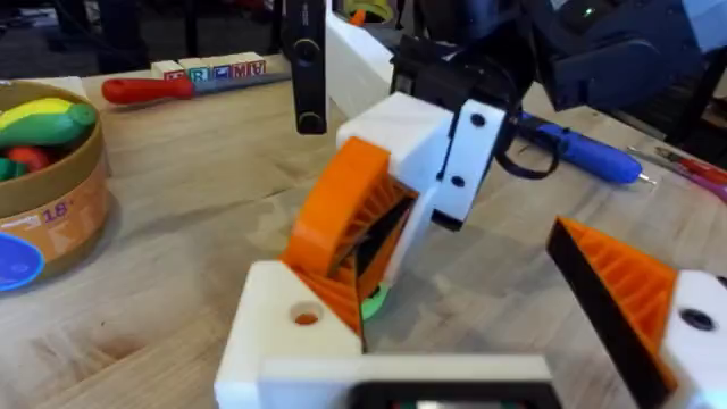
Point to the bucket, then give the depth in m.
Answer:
(47,194), 0.256 m

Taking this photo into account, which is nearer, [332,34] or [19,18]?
[332,34]

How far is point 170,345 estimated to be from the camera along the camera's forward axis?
0.284 metres

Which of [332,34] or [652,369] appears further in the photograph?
[332,34]

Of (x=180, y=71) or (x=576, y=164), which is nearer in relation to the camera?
(x=180, y=71)

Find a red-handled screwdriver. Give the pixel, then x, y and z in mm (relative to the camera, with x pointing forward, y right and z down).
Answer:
[149,88], at (501, -256, -146)

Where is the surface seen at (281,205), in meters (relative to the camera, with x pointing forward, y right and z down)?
(0.421, -0.081, -0.004)

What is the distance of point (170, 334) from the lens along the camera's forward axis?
0.289 metres

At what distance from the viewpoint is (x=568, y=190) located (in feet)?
1.882

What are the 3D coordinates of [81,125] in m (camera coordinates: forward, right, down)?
(0.294, -0.198, -0.059)

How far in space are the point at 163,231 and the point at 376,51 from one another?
0.240 metres

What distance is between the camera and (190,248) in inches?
13.89

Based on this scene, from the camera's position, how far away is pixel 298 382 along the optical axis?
0.091 metres

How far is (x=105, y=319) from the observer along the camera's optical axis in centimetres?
28.8

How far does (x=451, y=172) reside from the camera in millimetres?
216

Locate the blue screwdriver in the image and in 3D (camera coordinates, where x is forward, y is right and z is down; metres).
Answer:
[579, 148], at (0.613, 0.325, -0.090)

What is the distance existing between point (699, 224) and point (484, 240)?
0.364 meters

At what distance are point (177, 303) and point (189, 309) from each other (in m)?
0.010

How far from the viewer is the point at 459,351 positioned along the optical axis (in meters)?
0.329

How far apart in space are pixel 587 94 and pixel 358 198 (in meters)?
0.208
